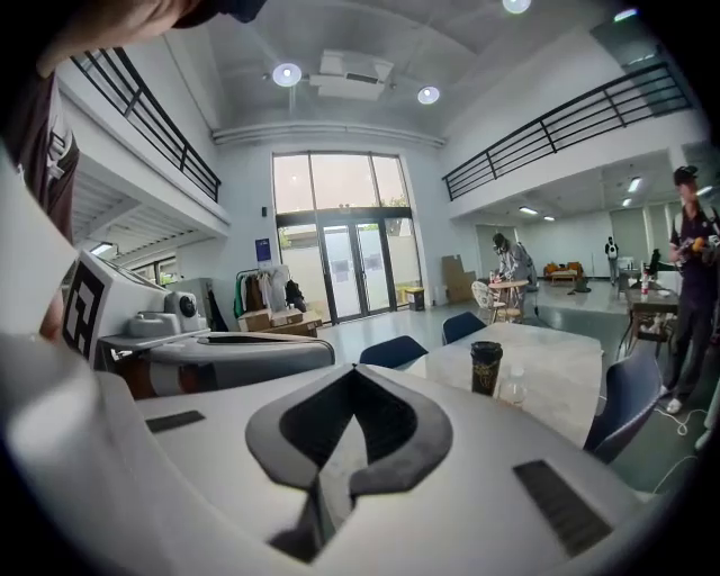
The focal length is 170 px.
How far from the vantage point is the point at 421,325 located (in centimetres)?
316.3

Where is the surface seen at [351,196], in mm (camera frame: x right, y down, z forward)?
(-136, -2174, 3954)

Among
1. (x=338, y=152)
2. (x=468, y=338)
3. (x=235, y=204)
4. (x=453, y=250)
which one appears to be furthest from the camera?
(x=453, y=250)

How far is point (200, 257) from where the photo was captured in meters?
2.83

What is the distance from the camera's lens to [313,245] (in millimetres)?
3816

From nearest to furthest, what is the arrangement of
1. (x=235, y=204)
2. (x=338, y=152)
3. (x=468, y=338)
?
(x=468, y=338) → (x=235, y=204) → (x=338, y=152)

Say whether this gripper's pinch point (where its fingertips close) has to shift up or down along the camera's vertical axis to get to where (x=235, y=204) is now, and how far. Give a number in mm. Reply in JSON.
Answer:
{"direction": "up", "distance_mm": 1756}

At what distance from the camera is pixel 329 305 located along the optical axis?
3.93m

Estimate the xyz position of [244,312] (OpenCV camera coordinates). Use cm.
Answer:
(-203.2, 52.2, 272.5)

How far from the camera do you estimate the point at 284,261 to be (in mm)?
3647

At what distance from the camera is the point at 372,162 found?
13.278ft

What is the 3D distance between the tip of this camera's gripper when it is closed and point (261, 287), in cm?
325.5

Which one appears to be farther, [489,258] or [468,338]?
[489,258]

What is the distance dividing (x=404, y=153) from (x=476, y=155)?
1.94 m

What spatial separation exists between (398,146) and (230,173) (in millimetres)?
4432

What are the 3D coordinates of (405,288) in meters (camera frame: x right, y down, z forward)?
(1.298, 0.137, 4.433)

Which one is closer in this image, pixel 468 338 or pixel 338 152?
pixel 468 338

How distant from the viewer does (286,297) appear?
3.19 metres

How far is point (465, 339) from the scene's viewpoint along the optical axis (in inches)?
31.05

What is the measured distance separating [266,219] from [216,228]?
3.341ft

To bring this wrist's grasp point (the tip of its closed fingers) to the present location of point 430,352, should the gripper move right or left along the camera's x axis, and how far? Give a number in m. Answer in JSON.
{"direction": "right", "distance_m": 0.358}

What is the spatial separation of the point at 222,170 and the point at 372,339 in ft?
16.07

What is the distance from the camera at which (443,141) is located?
386.0cm

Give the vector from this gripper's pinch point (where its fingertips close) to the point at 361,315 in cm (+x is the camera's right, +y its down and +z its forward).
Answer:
(12.2, 75.1, 407.7)

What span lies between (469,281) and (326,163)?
5133 millimetres

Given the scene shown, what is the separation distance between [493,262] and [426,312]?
11.884 feet

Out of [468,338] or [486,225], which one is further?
[486,225]
